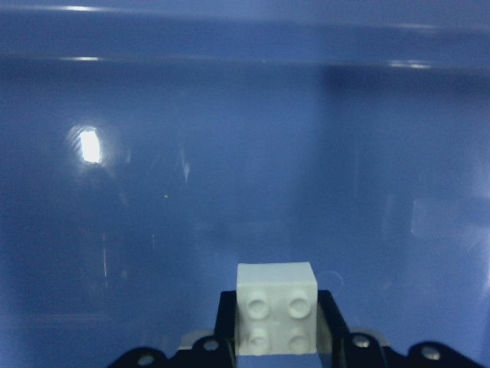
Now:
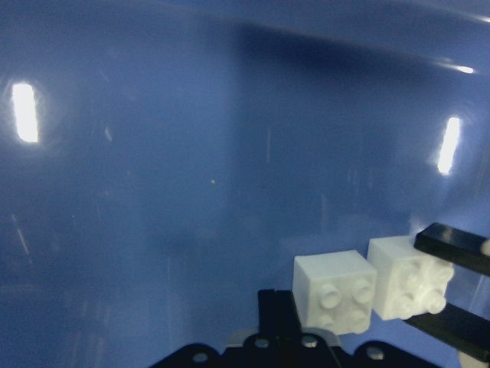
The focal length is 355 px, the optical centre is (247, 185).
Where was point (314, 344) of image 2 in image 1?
on the gripper
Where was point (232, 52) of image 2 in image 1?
[169, 83]
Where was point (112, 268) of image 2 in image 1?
[92, 277]
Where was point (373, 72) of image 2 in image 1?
[306, 83]
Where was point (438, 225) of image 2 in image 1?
moved
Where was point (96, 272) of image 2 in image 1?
[79, 281]
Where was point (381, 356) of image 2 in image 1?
on the gripper
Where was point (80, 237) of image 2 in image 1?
[62, 250]
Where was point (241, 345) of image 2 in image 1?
on the gripper
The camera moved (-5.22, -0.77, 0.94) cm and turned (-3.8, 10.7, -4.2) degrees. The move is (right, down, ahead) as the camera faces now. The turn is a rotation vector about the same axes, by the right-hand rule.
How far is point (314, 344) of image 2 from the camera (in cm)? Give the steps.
In image 1: it moves with the camera, so can't triangulate
Estimated depth ≈ 11.2 cm
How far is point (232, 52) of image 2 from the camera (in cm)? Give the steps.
In image 1: (169, 83)
Lens distortion: small
Corrected for the turn = (169, 83) rotated by (3.8, -10.7, 4.2) degrees = (102, 41)
Parallax in x = 102 − 232 = -130 px
Pixels from centre = 102 − 247 = -145 px
Depth = (focal length × move right − pixels from centre × move ahead) ÷ parallax = (355 × (-5.22) − (-145) × 0.94) ÷ (-130) = (-1853.1 − (-136.3)) ÷ (-130) = -1716.8 ÷ (-130) = 13.2 cm
